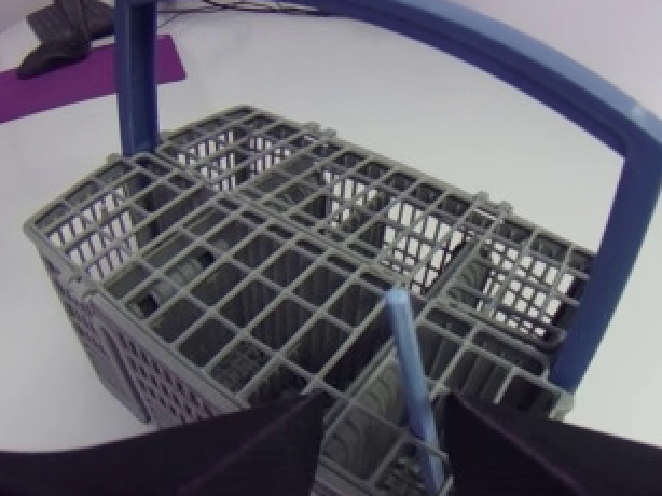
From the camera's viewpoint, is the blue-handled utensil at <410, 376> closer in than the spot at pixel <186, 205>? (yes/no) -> yes
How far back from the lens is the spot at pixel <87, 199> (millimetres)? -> 205 millimetres
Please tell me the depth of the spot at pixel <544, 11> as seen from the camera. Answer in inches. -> 28.0 inches
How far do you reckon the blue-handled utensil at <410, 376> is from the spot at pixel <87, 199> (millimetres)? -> 174 millimetres
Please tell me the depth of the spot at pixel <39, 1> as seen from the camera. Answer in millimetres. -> 2035 millimetres
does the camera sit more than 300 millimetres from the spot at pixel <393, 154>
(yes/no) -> yes
